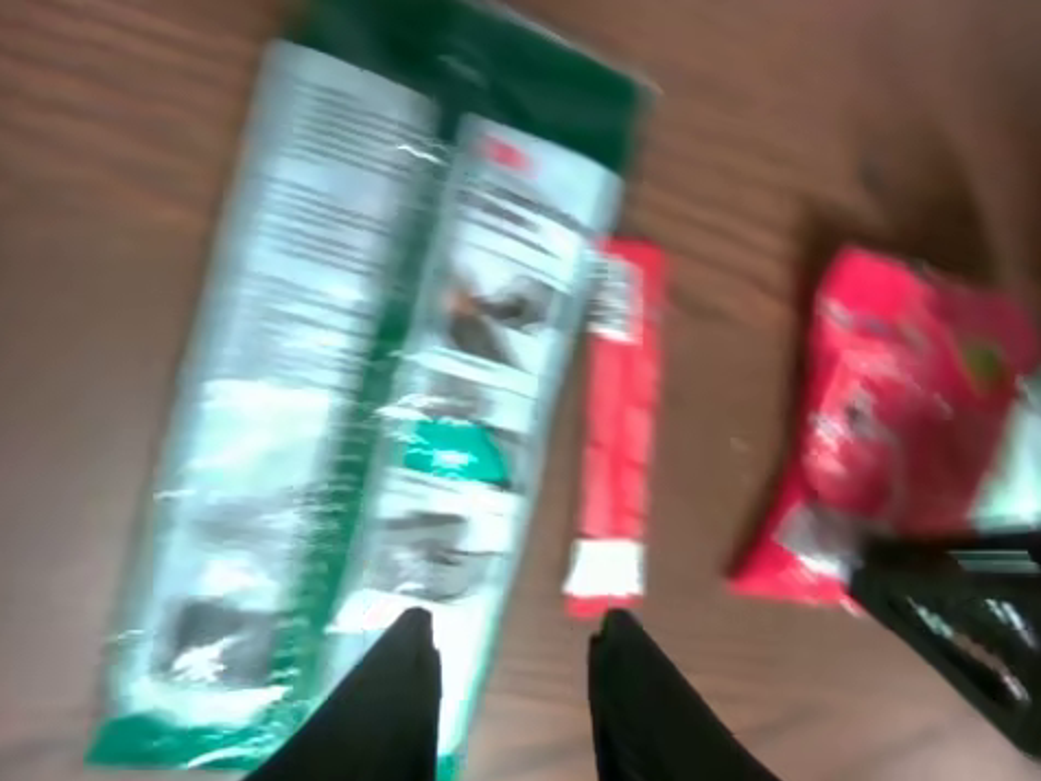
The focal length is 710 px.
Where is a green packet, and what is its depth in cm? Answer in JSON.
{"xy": [423, 197], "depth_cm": 25.6}
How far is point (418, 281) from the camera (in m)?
0.26
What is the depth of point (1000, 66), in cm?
33.9
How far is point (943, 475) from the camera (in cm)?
30.6
